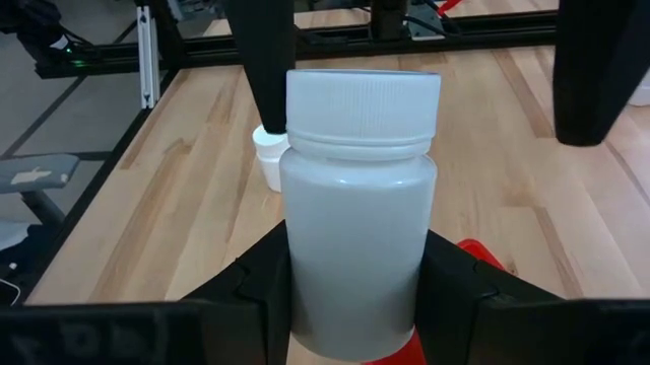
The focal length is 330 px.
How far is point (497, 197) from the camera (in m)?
0.327
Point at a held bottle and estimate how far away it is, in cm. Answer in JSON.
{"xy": [358, 204], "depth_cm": 6.6}
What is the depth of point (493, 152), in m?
0.366
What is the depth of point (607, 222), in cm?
29.6
